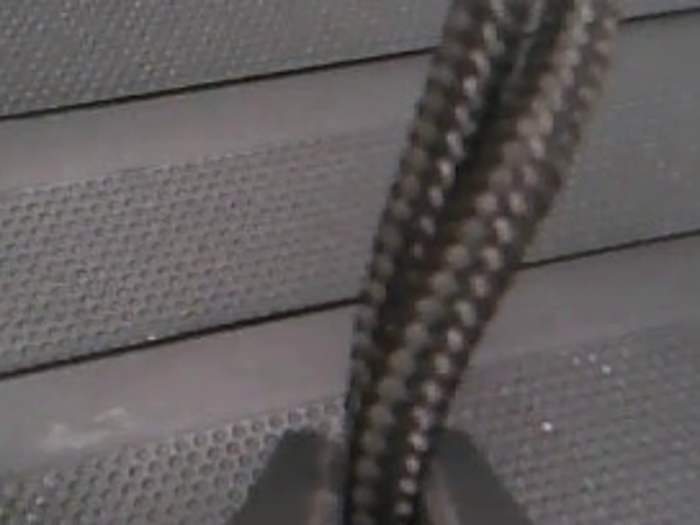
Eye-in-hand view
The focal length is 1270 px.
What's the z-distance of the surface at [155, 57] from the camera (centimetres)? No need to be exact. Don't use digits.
eighteen centimetres
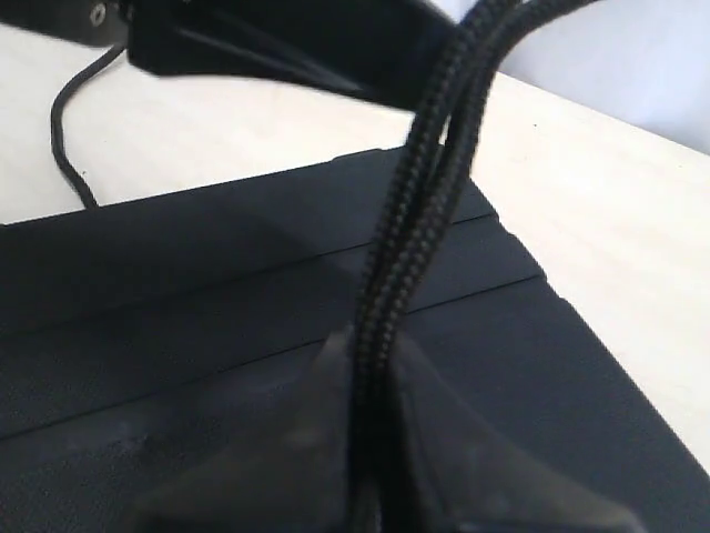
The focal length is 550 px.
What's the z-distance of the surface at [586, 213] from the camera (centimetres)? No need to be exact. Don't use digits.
thirty-seven centimetres
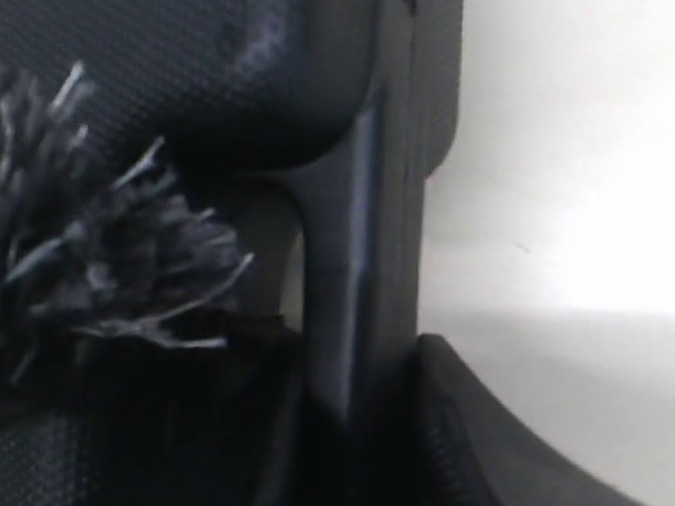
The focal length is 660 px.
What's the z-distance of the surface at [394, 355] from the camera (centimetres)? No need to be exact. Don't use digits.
ten centimetres
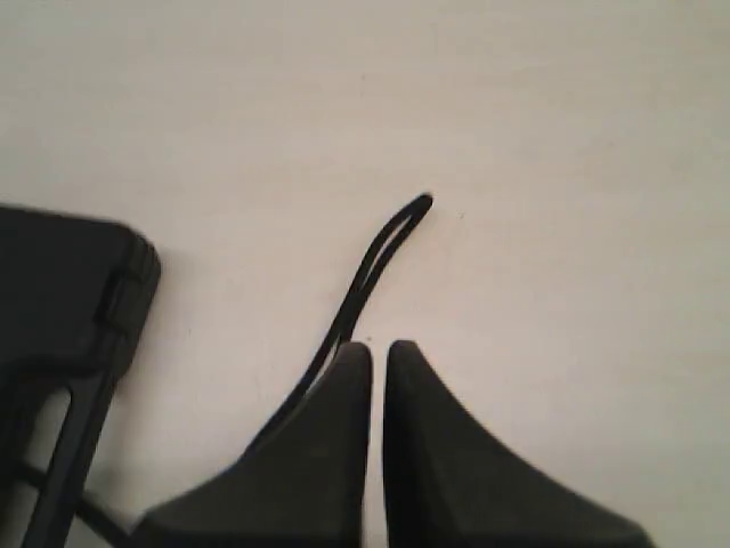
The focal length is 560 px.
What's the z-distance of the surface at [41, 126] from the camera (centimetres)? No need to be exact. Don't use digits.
thirty-eight centimetres
